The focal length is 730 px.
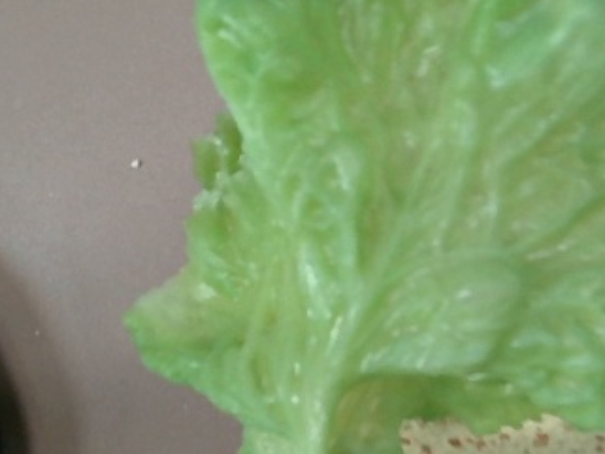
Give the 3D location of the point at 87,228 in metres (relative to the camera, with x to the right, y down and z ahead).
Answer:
(-0.085, 0.001, 0.298)

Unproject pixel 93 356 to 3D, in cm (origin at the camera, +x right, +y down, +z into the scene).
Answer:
(-8.7, 5.5, 31.1)

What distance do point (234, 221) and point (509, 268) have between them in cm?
5.7

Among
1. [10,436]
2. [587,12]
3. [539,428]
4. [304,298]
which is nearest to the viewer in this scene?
[587,12]

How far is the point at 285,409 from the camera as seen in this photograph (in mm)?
155

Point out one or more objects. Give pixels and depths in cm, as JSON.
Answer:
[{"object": "ruffled green lettuce leaf", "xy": [457, 208], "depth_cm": 13.5}]

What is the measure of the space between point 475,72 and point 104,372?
0.228 metres

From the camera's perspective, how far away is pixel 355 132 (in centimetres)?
13.7

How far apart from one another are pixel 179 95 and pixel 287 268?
13.5cm

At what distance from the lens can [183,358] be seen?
0.171 m

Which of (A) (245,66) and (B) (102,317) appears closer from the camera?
(A) (245,66)

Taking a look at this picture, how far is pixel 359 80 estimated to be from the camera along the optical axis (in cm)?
13.7

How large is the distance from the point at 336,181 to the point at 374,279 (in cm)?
2.0

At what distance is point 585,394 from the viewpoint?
0.137m

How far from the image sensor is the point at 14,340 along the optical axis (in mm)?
332

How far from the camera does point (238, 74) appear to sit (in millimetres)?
139

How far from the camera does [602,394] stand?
0.445ft

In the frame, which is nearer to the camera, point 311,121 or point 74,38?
point 311,121
